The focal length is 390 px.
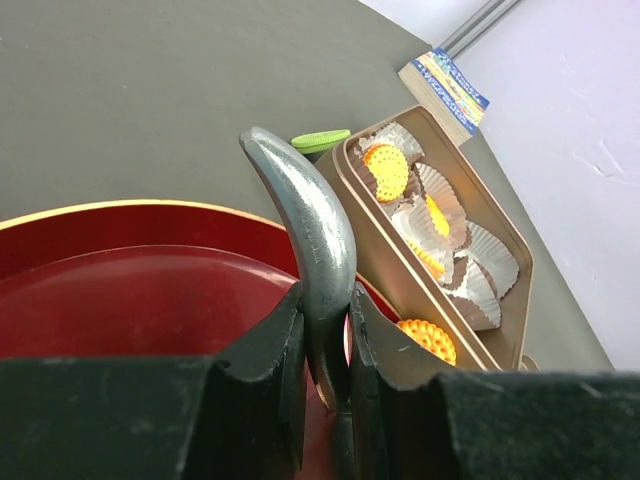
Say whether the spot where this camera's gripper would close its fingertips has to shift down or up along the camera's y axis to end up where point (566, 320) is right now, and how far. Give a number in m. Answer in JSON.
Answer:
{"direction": "down", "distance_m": 0.090}

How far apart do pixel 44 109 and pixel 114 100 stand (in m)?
0.036

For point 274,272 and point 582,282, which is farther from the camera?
point 582,282

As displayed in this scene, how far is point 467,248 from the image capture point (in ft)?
1.181

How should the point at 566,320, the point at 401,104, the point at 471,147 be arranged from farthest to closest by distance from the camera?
the point at 471,147, the point at 566,320, the point at 401,104

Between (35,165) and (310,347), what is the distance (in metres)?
0.147

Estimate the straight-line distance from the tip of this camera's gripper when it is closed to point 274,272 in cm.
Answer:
7.6

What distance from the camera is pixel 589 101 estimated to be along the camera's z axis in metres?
0.600

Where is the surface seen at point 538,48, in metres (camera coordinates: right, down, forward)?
(0.358, -0.322, 0.648)

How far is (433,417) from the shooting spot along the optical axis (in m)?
0.035

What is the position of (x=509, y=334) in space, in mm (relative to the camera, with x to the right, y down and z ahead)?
(136, 69, 287)

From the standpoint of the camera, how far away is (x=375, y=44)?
532 mm

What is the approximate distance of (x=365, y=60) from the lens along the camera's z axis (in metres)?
0.478

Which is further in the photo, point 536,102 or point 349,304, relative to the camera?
point 536,102

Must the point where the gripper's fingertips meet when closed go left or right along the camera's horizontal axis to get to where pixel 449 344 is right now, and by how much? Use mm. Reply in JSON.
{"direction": "right", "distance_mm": 71}

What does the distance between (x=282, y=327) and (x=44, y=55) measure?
19.9 centimetres

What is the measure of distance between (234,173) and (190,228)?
0.231ft

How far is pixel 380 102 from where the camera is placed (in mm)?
450

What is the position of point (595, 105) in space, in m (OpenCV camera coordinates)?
(0.417, -0.209, 0.596)

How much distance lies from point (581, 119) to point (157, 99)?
0.639 meters

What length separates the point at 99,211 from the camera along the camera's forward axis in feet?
0.487

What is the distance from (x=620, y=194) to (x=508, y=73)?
275mm

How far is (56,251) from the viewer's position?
0.147 metres

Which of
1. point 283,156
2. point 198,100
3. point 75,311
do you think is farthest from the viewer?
point 198,100

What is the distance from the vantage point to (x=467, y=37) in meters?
0.717

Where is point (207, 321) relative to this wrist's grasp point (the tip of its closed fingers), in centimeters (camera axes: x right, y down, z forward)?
(-5.6, 1.9, 3.4)

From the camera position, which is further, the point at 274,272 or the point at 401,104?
the point at 401,104
